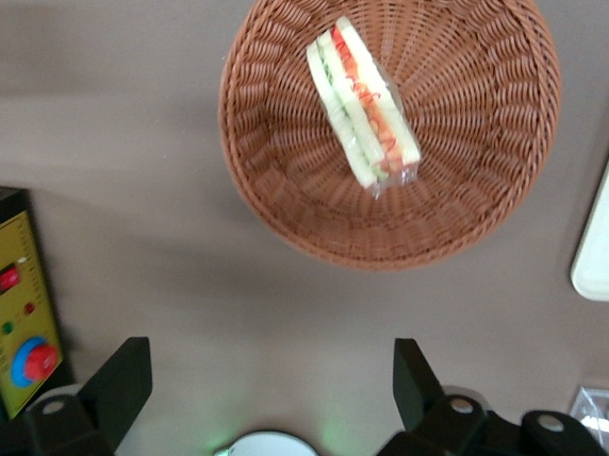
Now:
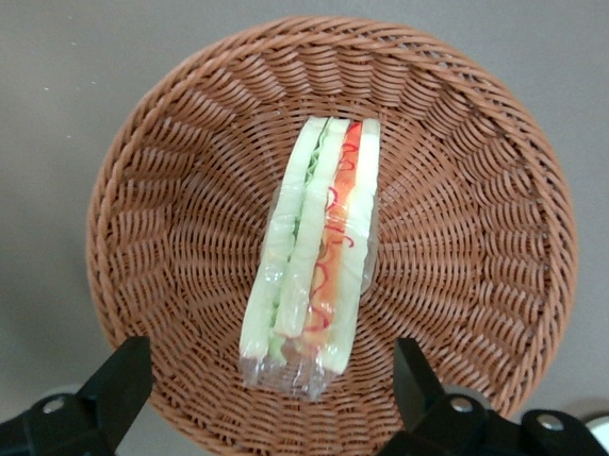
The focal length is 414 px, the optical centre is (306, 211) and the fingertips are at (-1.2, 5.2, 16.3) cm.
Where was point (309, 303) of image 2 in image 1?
[378, 140]
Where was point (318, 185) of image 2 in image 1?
[339, 80]
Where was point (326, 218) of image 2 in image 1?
[356, 94]
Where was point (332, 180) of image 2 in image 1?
[344, 71]
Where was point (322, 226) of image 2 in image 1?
[357, 100]
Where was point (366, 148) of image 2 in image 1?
[349, 38]
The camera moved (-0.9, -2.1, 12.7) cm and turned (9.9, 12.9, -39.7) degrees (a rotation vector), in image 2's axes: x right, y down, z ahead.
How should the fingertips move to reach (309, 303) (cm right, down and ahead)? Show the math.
In image 1: (378, 140)
Lens distortion: small
Corrected for the turn = (378, 140) rotated by (-9.9, -12.9, 39.7) degrees = (295, 237)
Shift in y = 237 - 303 = -66 px
Pixels from centre = 237 - 211 = 26 px
Depth = (focal length · move down - pixels from centre · move ahead) / shift = (414 · (-2.1) - 26 · 12.7) / (-66) = (-869.4 - 330.2) / (-66) = -1199.6 / (-66) = 18.2 cm
Right of the camera = (x - centre x) · depth / focal length = (309 - 306) · 18.2 / 414 = 0.1 cm
Down from the camera = (y - centre y) · depth / focal length = (303 - 211) · 18.2 / 414 = 4.0 cm
From the fingertips = (right, down, depth) - fingertips = (0.1, 4.0, 18.2) - (-1.2, 5.2, 16.3) = (1.3, -1.2, 1.9) cm
Between the fingers? no
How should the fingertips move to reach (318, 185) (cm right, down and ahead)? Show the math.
In image 1: (339, 80)
Lens distortion: small
Corrected for the turn = (339, 80) rotated by (-9.9, -12.9, 39.7) degrees = (303, 169)
Shift in y = 169 - 185 = -16 px
Pixels from centre = 169 - 211 = -42 px
Depth = (focal length · move down - pixels from centre · move ahead) / shift = (414 · (-2.1) - (-42) · 12.7) / (-16) = (-869.4 - (-533.4)) / (-16) = -336 / (-16) = 21.0 cm
Right of the camera = (x - centre x) · depth / focal length = (318 - 306) · 21.0 / 414 = 0.6 cm
Down from the camera = (y - centre y) · depth / focal length = (185 - 211) · 21.0 / 414 = -1.3 cm
From the fingertips = (right, down, depth) - fingertips = (0.6, -1.3, 21.0) - (-1.2, 5.2, 16.3) = (1.8, -6.5, 4.7) cm
Between the fingers? no
